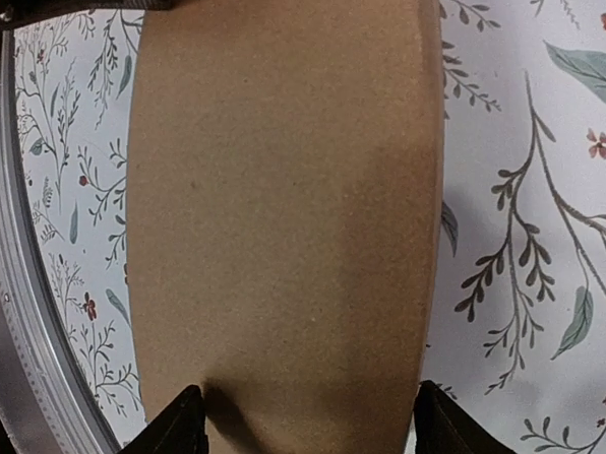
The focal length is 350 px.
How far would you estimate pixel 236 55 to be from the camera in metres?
0.080

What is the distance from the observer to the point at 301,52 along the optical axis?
0.073 metres

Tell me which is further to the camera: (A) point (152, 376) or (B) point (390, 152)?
(A) point (152, 376)

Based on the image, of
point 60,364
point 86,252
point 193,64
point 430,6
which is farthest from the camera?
point 60,364

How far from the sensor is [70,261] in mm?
212

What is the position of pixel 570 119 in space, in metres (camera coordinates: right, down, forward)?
(0.090, -0.036, 0.089)

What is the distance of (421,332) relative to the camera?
7.0cm

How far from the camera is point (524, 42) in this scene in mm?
92

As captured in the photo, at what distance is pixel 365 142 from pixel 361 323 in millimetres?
39

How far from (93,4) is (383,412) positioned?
0.476 feet

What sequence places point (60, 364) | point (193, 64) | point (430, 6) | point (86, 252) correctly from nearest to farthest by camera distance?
point (430, 6)
point (193, 64)
point (86, 252)
point (60, 364)

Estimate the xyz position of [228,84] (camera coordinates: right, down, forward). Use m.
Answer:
(-0.019, -0.036, 0.081)

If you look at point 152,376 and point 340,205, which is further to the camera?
point 152,376

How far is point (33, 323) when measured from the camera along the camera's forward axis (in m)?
0.262

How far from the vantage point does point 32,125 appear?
0.778 ft

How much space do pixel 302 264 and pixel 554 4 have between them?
0.421ft

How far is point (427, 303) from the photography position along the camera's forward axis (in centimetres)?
6.9

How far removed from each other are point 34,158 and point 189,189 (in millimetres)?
256

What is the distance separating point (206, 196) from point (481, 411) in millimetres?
123

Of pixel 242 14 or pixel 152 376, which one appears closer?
pixel 242 14

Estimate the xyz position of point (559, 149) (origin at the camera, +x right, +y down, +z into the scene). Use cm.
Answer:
(8.6, -2.6, 9.2)

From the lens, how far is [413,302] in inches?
2.73

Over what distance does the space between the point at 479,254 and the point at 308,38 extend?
0.086m
